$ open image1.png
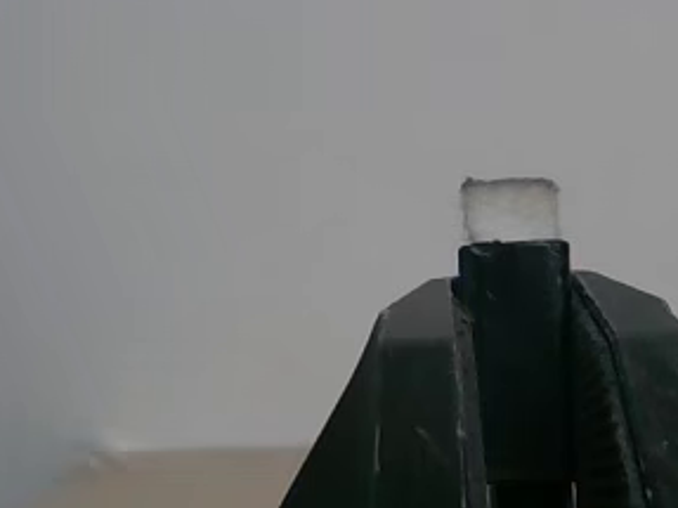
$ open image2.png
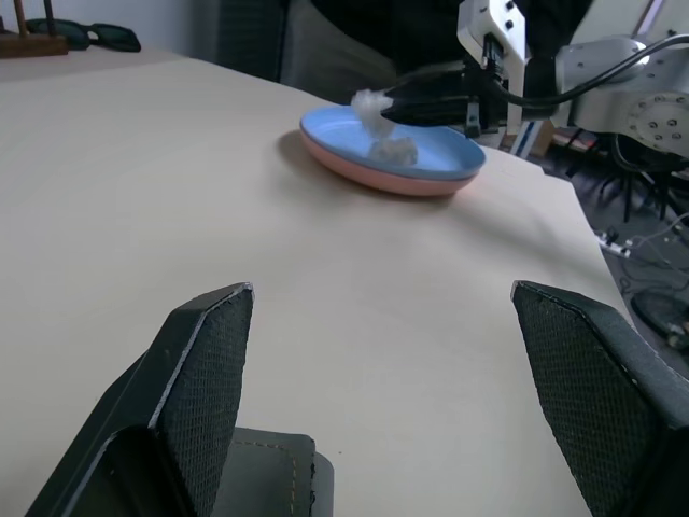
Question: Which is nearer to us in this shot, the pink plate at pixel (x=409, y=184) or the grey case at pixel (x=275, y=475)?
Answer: grey case

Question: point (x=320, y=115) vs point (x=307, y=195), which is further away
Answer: point (x=320, y=115)

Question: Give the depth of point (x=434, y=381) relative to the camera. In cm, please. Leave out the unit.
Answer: 20.6

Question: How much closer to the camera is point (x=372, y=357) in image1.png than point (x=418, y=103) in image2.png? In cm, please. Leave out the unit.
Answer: 28.1

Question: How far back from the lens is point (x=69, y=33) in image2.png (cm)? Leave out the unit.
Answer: 56.8

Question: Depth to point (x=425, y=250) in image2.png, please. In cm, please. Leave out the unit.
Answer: 31.2

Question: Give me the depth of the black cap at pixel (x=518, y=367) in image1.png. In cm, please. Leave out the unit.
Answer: 8.7

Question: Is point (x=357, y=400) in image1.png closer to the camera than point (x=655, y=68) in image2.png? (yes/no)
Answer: yes

